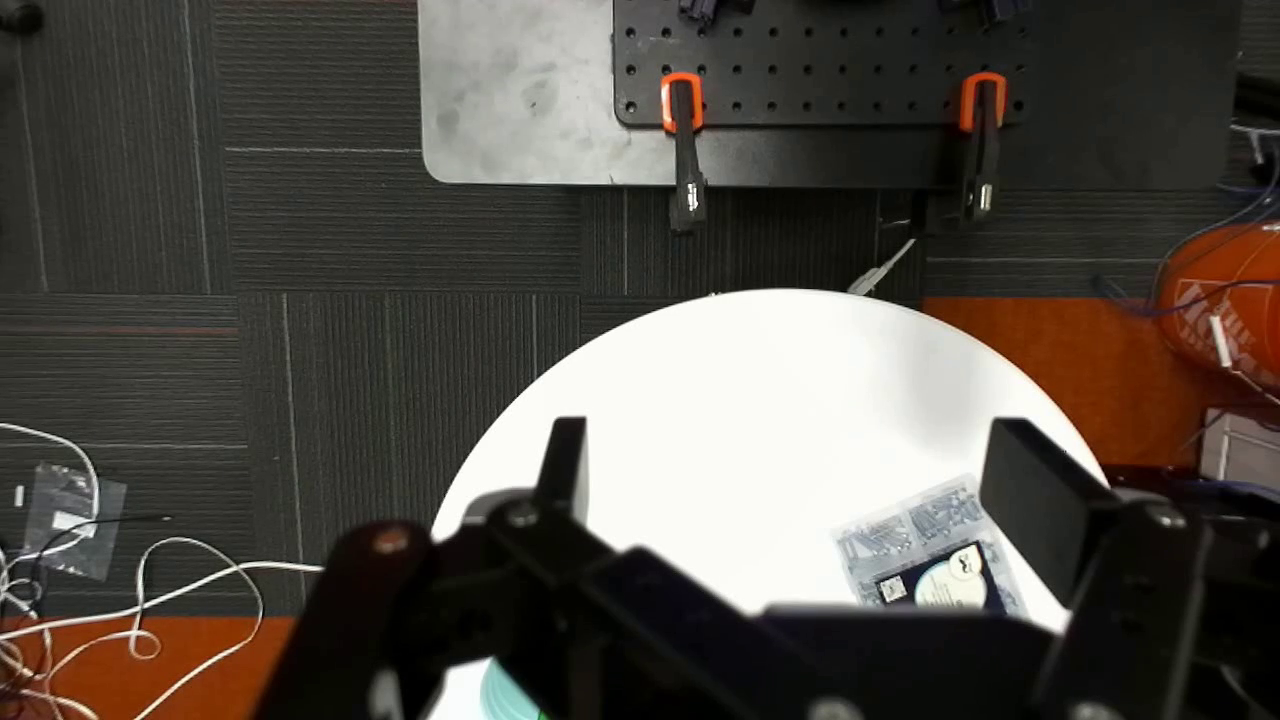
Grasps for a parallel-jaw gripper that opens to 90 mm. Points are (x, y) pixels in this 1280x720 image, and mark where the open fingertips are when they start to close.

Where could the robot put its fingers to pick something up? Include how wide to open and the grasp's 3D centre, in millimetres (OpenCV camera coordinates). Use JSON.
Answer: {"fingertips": [[930, 155], [1013, 148]], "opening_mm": 59, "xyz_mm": [234, -150, 527]}

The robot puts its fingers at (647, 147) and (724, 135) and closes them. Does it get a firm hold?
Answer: Yes

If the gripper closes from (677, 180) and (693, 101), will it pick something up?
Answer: No

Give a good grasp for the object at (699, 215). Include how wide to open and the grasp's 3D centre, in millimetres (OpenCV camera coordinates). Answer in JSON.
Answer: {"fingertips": [[661, 156], [712, 154]], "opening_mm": 37, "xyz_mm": [30, -149, 530]}

